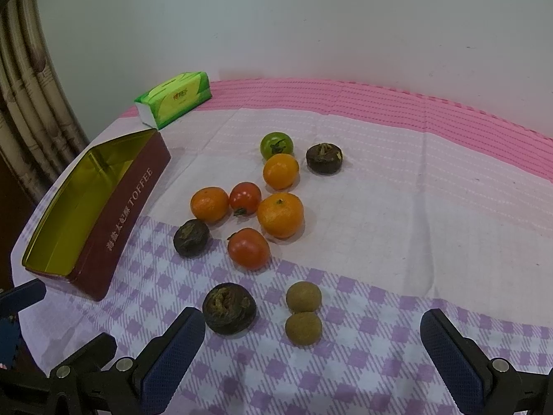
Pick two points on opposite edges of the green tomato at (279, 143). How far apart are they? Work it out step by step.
Physical size ~ 3.7 cm
Opposite edges: (259, 148), (292, 141)
Size in the image = sqrt((292 - 259)**2 + (148 - 141)**2) = 34 px
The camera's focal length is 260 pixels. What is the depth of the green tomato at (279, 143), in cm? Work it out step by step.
Depth = focal length * physical size / size in the image = 260 * 3.7 / 34 = 28.3 cm
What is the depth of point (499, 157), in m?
0.294
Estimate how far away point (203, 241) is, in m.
0.212
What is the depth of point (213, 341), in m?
0.175
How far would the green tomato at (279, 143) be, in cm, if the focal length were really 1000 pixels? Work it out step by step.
Depth = focal length * physical size / size in the image = 1000 * 3.7 / 34 = 108.8 cm
